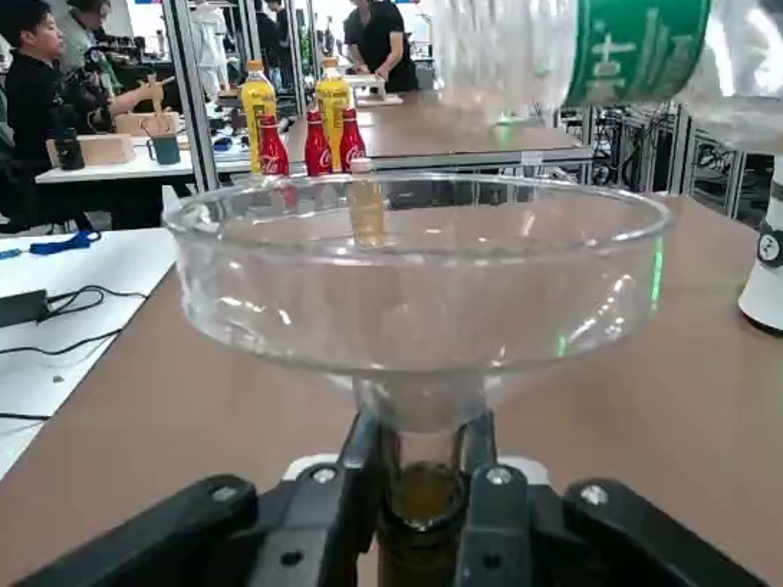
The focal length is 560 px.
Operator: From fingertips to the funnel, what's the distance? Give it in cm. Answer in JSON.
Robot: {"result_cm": 7}
